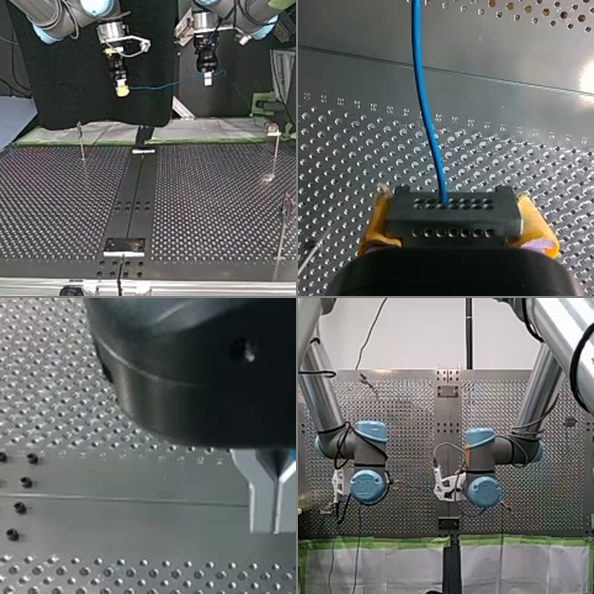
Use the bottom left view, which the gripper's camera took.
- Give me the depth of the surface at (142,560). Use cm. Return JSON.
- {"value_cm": 51.5}
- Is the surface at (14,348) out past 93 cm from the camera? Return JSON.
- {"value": false}
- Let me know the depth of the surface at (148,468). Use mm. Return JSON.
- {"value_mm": 586}
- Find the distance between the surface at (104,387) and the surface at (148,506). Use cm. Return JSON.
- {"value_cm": 17.3}
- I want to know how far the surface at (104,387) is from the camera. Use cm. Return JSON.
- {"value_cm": 66.7}
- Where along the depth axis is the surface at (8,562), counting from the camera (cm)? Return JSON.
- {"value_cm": 51.9}
